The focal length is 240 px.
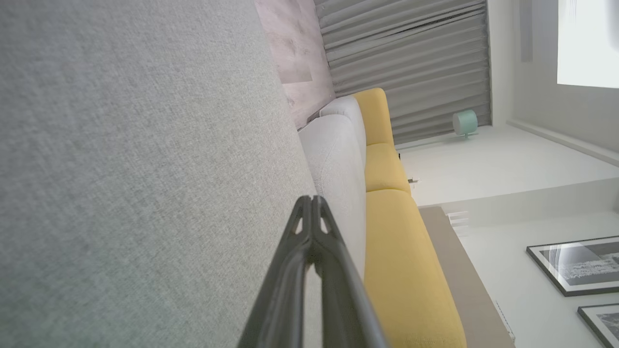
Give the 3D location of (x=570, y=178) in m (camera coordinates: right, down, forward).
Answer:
(1.962, -0.042, 1.675)

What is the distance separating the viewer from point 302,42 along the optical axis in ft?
6.838

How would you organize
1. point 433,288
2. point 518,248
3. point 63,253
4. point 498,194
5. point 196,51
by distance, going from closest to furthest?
point 63,253, point 196,51, point 433,288, point 518,248, point 498,194

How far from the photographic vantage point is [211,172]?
164 mm

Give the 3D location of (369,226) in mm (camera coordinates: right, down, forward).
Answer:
(342, 241, 1333)

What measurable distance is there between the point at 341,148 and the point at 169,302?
2.871ft

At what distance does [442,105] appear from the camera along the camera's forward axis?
3.267 meters

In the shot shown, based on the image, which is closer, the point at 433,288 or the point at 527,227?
the point at 433,288

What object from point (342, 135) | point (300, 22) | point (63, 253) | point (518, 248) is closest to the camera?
point (63, 253)

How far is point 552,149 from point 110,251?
319.6cm

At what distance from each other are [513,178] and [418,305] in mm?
1751

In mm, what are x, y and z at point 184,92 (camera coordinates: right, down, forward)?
(-83, -61, 156)

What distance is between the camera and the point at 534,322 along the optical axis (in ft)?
3.732

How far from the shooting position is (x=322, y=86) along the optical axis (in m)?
2.611

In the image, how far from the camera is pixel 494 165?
218.1 centimetres

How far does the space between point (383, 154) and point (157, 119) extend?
2385mm

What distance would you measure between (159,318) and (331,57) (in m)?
3.701

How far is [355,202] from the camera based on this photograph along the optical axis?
2.896 ft

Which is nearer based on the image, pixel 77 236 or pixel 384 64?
pixel 77 236

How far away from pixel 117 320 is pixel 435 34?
3858mm

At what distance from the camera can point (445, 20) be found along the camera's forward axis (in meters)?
2.860

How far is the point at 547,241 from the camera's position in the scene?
1.564 meters

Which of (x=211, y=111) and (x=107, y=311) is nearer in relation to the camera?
(x=107, y=311)
